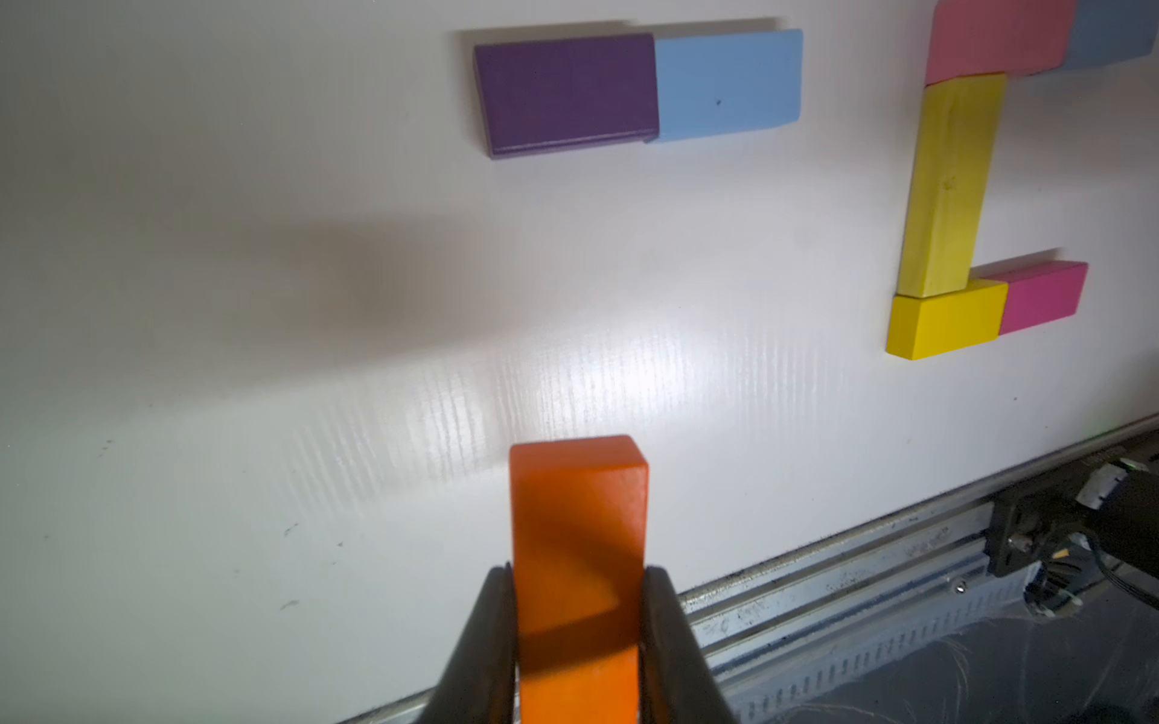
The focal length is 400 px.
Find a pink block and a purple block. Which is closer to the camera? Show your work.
Pink block: at (1044, 295), depth ≈ 21.9 cm
Purple block: at (565, 94), depth ≈ 13.2 cm
Depths: 13.2 < 21.9
Closer to the camera: purple block
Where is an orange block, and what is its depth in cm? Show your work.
Position in the image: (577, 481)
Endpoints: (514, 579), (641, 579)
Apparent span = 641 − 514 = 127 px
True span ≈ 2.5 cm
Distance = focal length × true span ÷ apparent span = 400 × 2.5 ÷ 127 = 7.9 cm
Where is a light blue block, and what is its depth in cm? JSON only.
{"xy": [726, 79], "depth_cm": 14.4}
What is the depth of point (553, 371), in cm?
17.3
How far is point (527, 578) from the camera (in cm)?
7.8
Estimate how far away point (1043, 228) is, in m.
0.224
